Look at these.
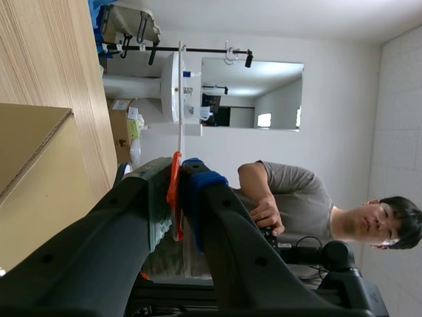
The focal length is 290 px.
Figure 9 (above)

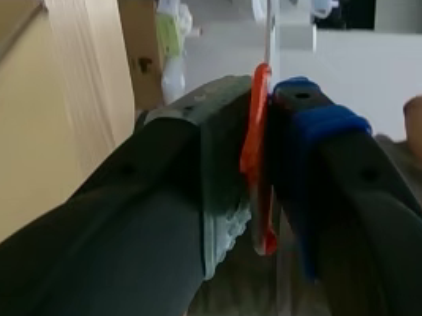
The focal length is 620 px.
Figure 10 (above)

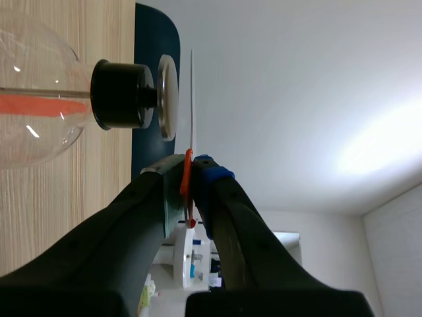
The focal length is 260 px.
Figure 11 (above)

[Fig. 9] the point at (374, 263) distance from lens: 2.5 meters
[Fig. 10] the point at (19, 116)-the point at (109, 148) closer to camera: the point at (19, 116)
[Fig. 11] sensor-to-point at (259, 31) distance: 1.0 meters
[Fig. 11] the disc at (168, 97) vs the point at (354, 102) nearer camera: the disc at (168, 97)
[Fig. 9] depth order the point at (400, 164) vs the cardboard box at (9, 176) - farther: the point at (400, 164)
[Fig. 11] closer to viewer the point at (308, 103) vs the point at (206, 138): the point at (308, 103)
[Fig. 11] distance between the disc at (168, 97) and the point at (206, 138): 1.5 meters
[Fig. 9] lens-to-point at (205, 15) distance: 2.1 meters
